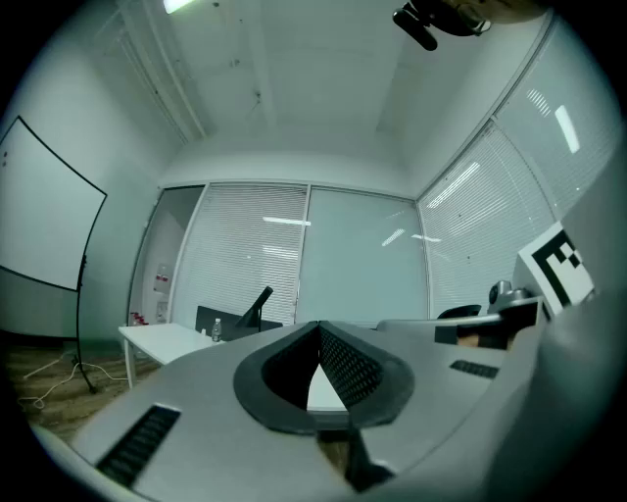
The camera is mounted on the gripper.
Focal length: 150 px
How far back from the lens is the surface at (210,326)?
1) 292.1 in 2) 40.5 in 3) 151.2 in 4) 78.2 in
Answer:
2
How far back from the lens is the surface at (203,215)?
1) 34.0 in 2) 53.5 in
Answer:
2
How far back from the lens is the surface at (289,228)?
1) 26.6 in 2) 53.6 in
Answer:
2
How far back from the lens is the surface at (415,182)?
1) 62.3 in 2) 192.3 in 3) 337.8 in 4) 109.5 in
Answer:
1
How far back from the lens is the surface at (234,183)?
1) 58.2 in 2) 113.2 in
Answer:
1
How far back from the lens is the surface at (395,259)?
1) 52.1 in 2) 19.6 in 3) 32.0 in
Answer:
1
